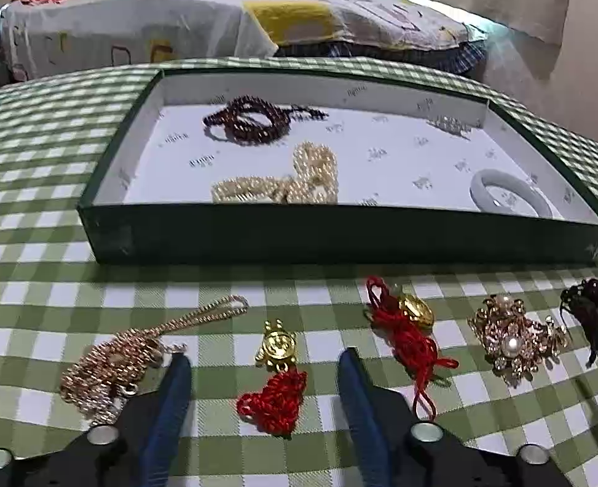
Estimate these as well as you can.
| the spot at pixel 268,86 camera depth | 31.8 centimeters |
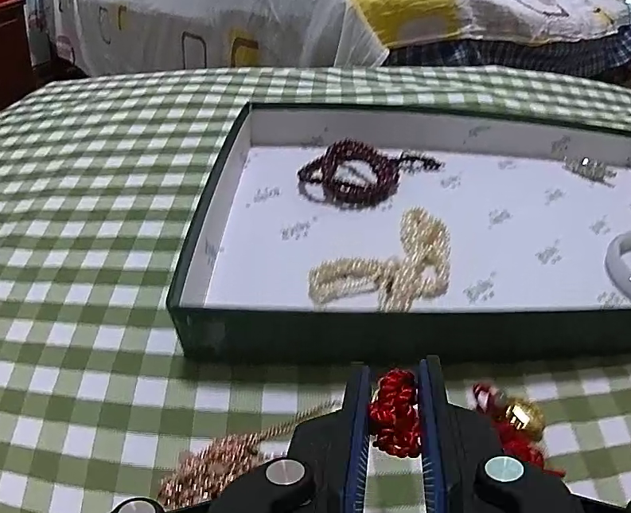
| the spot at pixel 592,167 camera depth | 34.4 centimeters |
